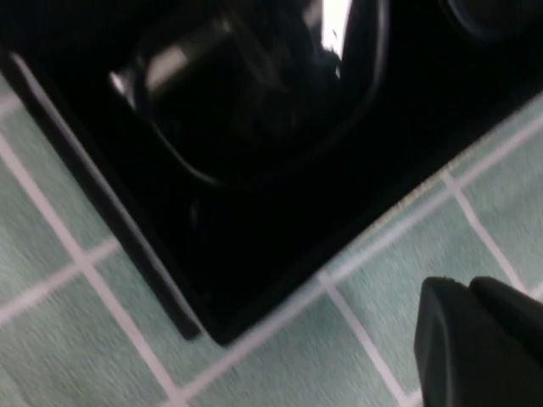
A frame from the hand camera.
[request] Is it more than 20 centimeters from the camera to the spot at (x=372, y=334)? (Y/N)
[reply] N
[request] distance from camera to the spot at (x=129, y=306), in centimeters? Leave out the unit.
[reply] 13
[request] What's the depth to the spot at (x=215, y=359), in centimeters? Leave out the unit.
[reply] 13
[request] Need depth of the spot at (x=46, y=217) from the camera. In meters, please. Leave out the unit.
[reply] 0.12
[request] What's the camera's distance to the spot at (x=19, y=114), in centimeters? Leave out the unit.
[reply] 12
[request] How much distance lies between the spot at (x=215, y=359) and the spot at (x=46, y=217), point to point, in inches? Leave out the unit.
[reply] 2
